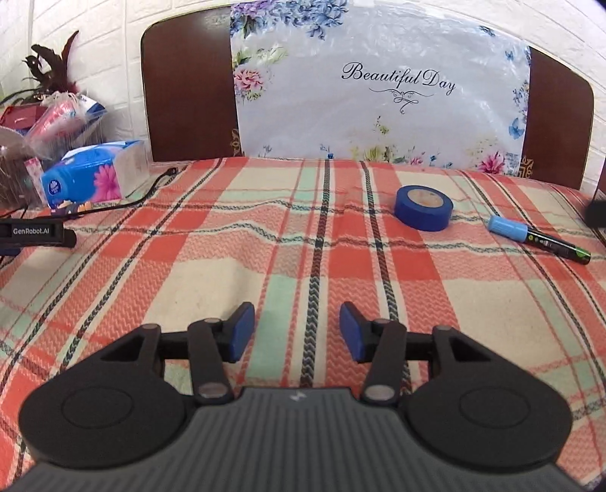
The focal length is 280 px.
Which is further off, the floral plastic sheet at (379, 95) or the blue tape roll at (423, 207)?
the floral plastic sheet
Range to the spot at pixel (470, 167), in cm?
37.4 cm
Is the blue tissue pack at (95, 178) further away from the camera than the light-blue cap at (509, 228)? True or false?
true
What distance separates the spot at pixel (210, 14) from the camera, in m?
0.295 m
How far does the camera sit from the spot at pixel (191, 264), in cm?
18.9 cm
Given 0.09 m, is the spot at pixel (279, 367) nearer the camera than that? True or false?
false
